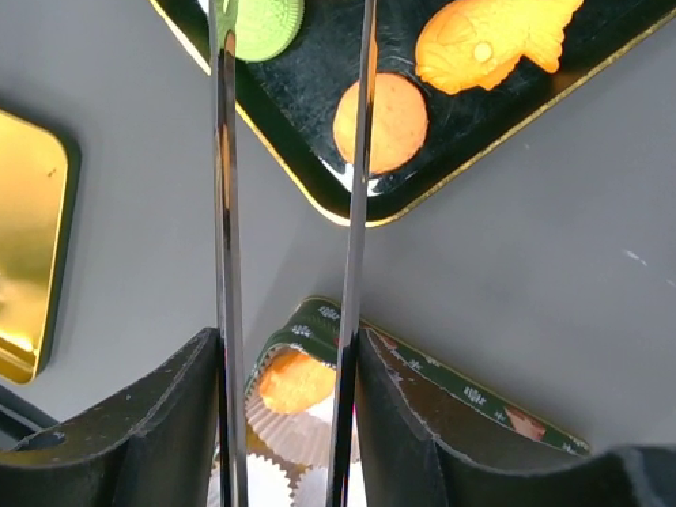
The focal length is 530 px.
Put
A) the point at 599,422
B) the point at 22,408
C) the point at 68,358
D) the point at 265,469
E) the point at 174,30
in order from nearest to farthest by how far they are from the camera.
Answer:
the point at 174,30, the point at 599,422, the point at 265,469, the point at 68,358, the point at 22,408

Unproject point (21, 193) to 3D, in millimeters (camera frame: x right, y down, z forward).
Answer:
(-191, -36, 308)

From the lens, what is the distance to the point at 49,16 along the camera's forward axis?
27.3cm

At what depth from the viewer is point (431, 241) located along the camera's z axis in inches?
10.22

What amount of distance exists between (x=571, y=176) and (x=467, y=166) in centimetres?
5.0

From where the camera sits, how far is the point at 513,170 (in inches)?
9.53

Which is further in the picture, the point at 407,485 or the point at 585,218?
the point at 585,218

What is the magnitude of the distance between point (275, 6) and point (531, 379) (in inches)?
8.38

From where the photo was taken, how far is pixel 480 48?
0.700 ft

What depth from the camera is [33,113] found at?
292mm

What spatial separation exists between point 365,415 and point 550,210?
162mm

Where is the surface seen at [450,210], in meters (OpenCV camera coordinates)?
(0.052, -0.020, 0.253)

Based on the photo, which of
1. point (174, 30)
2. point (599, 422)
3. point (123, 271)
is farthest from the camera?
point (123, 271)

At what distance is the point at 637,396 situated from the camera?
0.846 feet

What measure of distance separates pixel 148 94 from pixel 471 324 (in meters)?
0.202

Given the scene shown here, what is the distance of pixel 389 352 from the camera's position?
4.86 inches

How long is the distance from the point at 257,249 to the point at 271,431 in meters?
0.097

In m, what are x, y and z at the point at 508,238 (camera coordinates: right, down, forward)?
(0.078, -0.007, 0.251)

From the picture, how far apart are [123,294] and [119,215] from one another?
0.049 meters

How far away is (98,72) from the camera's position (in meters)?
0.275

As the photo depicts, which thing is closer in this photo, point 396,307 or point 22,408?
point 396,307

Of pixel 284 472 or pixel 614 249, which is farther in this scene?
pixel 284 472

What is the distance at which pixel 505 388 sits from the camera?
27.2 cm
